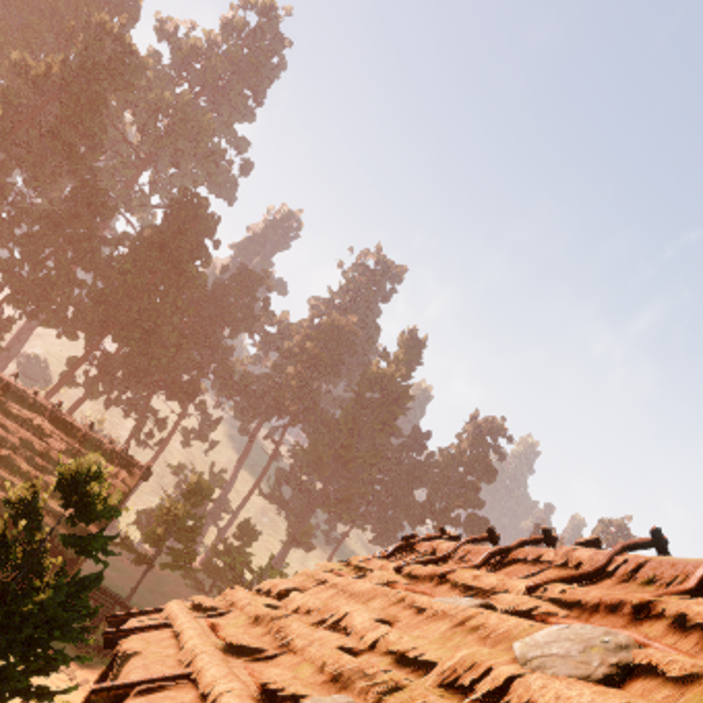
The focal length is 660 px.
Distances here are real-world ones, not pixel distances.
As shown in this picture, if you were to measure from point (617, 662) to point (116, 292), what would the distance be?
5591cm

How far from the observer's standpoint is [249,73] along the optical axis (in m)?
81.3

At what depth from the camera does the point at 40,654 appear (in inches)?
338

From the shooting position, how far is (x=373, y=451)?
65332 millimetres

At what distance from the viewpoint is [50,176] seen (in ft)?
188

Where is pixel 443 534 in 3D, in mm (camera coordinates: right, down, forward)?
(1905, 3872, 13400)

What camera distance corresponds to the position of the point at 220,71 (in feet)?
253

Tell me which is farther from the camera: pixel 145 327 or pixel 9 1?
pixel 9 1

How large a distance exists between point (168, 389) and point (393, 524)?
2764 cm

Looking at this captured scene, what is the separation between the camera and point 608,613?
6.06 metres

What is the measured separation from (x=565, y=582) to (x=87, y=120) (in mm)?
56260

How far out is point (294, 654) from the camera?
278 inches

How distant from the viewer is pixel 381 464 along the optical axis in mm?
68867

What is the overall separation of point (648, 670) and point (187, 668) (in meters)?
4.97

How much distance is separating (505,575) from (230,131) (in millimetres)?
78695

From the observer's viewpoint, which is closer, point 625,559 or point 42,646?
point 625,559

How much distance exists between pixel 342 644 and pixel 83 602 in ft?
15.9

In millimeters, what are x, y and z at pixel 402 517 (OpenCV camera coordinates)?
(5424, 18351, 69895)

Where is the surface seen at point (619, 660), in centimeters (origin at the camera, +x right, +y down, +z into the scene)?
(186, 217, 437)

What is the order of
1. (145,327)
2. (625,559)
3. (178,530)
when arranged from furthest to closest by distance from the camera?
(145,327)
(178,530)
(625,559)

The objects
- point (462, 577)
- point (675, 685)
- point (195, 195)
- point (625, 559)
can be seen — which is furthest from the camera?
point (195, 195)

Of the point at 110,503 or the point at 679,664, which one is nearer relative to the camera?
the point at 679,664

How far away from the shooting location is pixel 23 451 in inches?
1086
